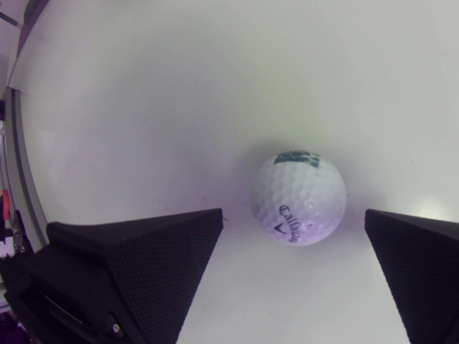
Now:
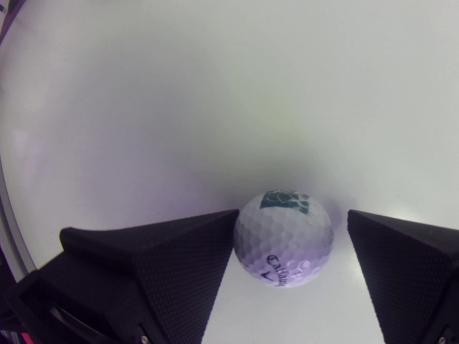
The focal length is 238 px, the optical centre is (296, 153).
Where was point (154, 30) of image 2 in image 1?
[175, 23]
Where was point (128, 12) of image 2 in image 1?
[149, 10]
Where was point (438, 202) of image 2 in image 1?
[453, 170]
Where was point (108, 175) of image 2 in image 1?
[135, 155]
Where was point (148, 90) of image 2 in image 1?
[172, 76]
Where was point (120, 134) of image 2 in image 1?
[146, 117]
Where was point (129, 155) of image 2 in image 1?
[155, 135]
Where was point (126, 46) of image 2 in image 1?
[149, 40]
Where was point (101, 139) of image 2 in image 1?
[129, 123]
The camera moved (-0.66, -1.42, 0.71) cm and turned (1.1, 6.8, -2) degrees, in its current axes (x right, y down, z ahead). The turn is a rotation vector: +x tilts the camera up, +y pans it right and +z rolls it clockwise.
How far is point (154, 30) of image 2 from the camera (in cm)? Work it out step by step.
Same point in image 1: (175, 23)
Lens distortion: too large to triangulate
Depth by eye: about 13.0 cm
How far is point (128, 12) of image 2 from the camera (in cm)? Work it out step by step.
Same point in image 1: (149, 10)
Lens distortion: too large to triangulate
Depth by eye: about 13.1 cm
